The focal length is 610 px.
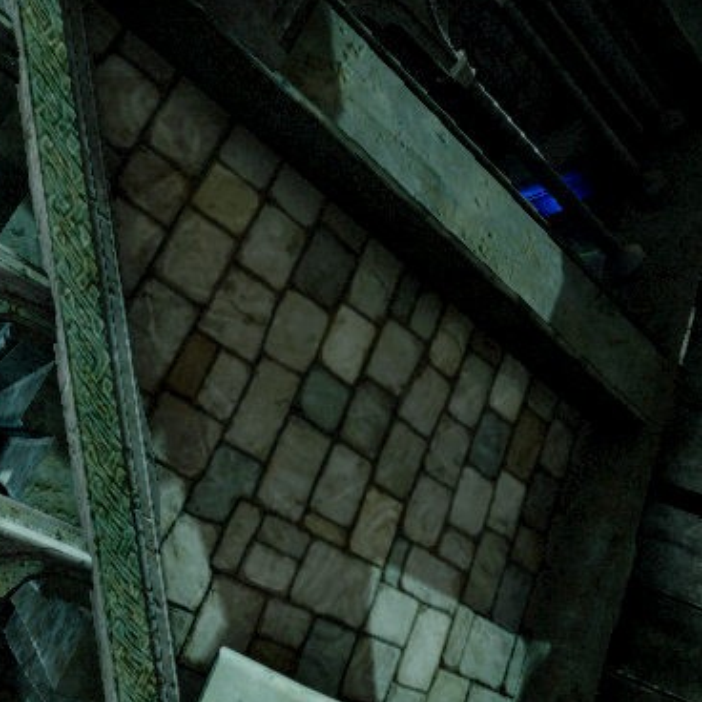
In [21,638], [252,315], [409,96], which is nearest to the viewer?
[252,315]

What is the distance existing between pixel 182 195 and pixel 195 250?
28 centimetres

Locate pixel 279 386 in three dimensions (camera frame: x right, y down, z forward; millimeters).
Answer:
(-396, 203, 3270)

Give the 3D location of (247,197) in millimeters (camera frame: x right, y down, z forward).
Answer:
(-563, -797, 3286)

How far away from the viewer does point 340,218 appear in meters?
3.65

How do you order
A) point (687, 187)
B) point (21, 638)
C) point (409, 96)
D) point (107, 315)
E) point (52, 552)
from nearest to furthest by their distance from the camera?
1. point (52, 552)
2. point (107, 315)
3. point (409, 96)
4. point (21, 638)
5. point (687, 187)

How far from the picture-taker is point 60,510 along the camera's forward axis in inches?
101

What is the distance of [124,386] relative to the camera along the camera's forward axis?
2730 millimetres

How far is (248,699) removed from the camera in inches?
107

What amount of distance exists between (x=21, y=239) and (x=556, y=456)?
12.3ft

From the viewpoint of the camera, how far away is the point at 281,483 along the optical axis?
3.20 meters

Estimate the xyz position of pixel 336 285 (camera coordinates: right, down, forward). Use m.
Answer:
(-0.10, -0.36, 3.57)

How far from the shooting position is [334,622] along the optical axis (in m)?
3.30

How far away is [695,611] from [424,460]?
2.18 metres

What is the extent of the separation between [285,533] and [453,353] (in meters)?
1.65

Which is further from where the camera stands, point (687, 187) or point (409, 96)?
point (687, 187)

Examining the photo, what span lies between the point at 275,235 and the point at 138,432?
1.30 m

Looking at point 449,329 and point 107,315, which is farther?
point 449,329

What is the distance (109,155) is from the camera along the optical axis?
288 centimetres

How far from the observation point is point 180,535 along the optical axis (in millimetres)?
2842

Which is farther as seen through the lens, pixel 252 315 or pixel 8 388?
pixel 8 388

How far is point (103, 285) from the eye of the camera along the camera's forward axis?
2.66 m

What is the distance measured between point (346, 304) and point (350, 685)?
2174mm
